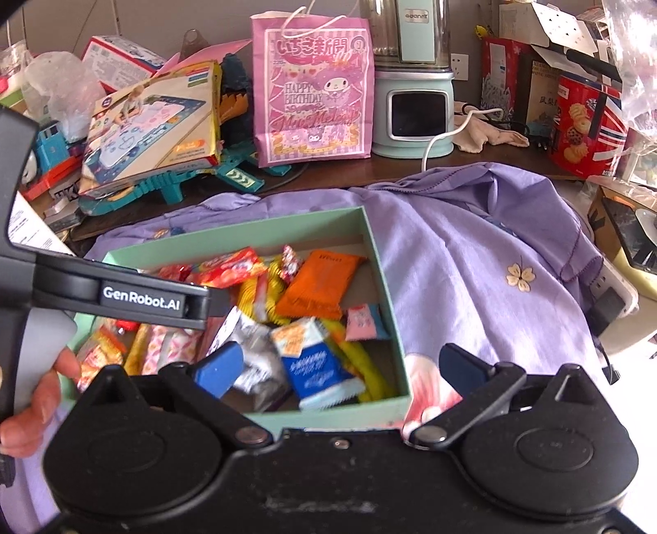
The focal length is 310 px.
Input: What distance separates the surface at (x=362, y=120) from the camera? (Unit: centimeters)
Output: 50.6 centimeters
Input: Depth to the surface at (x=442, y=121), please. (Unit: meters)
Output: 0.498 meters
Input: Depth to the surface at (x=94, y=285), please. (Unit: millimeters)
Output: 92 millimeters
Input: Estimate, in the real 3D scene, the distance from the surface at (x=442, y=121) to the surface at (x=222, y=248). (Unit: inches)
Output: 17.4 inches
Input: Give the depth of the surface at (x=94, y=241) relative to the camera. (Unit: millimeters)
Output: 526 millimeters
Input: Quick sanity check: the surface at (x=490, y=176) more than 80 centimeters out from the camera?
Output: nope
